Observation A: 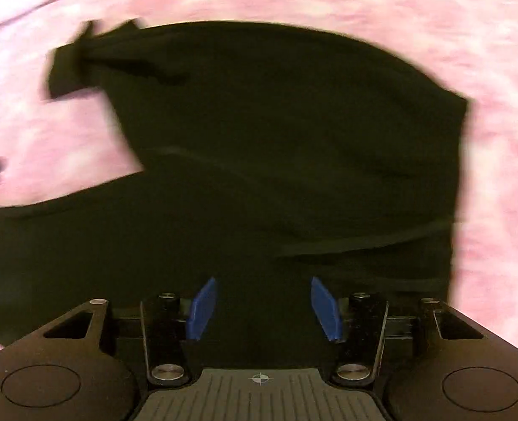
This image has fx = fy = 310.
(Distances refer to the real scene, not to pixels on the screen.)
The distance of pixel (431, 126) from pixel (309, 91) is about 11.7 centimeters.
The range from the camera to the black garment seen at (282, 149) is 26.5 centimeters.
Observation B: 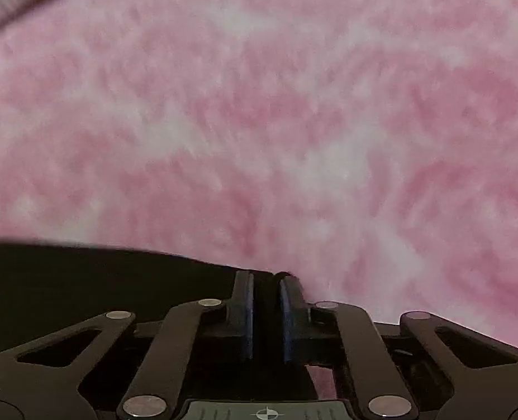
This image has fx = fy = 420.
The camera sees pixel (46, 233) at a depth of 22.7 centimeters.
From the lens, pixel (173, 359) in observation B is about 7.3 centimeters away.
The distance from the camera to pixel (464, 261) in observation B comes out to 15.6 centimeters.
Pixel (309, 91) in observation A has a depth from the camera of 27.4 centimeters.
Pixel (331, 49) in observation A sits 27.9 centimeters from the camera.
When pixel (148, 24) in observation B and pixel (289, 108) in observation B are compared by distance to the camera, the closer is pixel (289, 108) in observation B.
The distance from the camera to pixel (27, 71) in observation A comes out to 43.1 centimeters.
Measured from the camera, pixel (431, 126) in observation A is 24.4 centimeters away.
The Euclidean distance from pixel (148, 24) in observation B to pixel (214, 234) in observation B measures 26.7 centimeters.
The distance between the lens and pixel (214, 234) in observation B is 19.7 centimeters.
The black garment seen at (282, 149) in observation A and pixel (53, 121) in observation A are 32.1 centimeters apart.
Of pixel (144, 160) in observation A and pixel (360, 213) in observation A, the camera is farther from pixel (144, 160) in observation A.
